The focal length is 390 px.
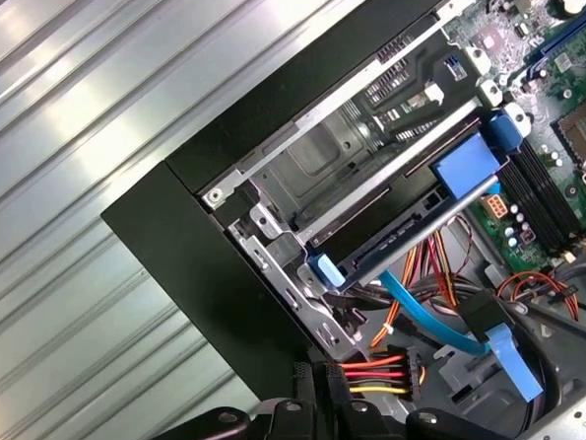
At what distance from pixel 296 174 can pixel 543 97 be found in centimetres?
21.9

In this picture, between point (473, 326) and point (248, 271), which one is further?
point (248, 271)

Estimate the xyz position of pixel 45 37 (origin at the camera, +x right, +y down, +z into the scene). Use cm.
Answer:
(-20.2, -14.8, 31.9)

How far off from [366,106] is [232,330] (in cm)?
23.0

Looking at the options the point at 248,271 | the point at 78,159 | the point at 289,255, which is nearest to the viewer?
the point at 248,271

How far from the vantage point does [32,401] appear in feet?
1.13

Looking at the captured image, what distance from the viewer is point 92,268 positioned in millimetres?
339

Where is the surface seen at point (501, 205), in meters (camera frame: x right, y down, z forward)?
(0.175, -0.012, 0.325)

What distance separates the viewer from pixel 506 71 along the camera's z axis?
0.32 meters

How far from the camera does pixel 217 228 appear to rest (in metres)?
0.16

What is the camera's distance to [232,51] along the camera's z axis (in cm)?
32.9

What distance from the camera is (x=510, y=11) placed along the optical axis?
0.32m

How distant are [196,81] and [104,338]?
0.24 metres

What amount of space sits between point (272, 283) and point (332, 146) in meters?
0.19

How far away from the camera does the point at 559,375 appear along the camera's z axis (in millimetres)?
255

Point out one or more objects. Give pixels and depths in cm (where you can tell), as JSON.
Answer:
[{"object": "blue cable", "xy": [432, 319]}, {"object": "disk", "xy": [393, 240], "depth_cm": 19.3}, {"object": "drive cage", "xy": [324, 171], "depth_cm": 33.8}]

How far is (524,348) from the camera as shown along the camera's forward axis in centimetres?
27.3
